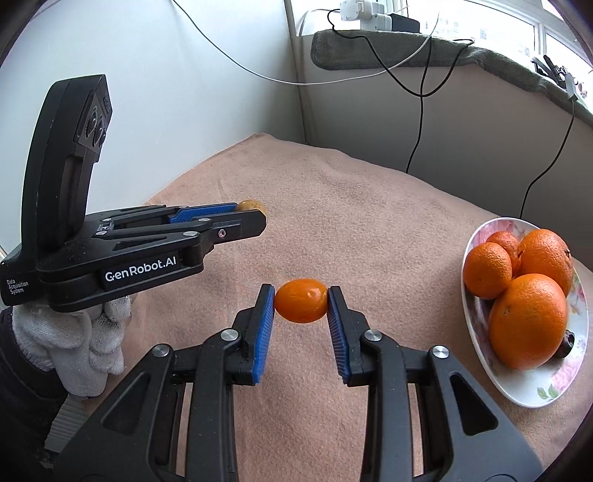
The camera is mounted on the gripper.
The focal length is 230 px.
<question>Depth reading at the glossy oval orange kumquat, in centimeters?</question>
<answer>10.9</answer>
